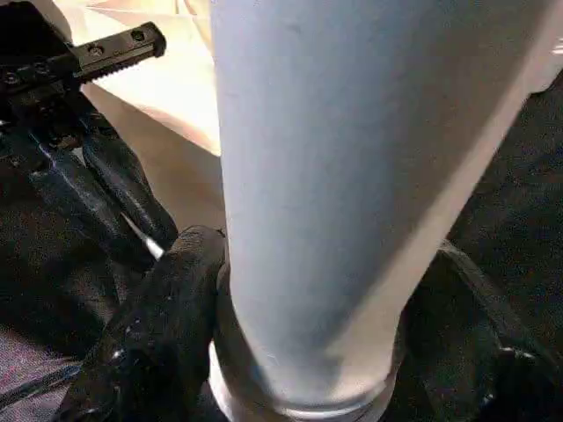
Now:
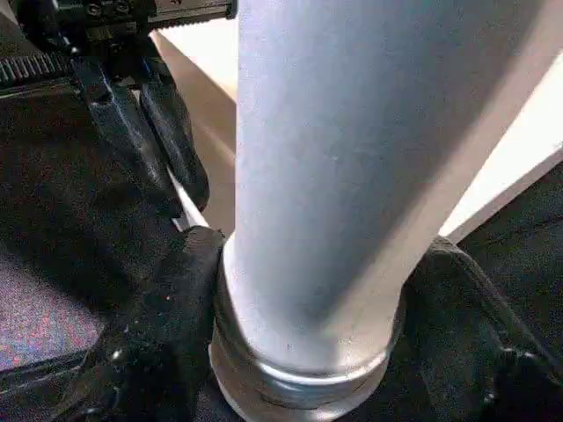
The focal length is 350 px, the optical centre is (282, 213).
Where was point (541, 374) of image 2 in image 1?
on the gripper
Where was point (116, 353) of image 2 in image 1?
on the gripper
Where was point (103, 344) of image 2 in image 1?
on the gripper
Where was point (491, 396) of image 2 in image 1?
on the gripper
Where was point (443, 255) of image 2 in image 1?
on the gripper
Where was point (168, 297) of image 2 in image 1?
on the gripper
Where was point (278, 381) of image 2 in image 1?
out of view
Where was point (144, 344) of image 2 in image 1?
on the gripper
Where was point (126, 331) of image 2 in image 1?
on the gripper
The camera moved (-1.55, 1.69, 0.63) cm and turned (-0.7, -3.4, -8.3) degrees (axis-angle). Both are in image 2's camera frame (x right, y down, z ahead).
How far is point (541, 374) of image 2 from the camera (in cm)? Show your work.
Same point in image 1: it moves with the camera, so can't triangulate
Depth by eye ≈ 5.5 cm
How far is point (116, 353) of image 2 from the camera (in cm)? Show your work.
Same point in image 1: it moves with the camera, so can't triangulate
Depth by eye ≈ 5.8 cm
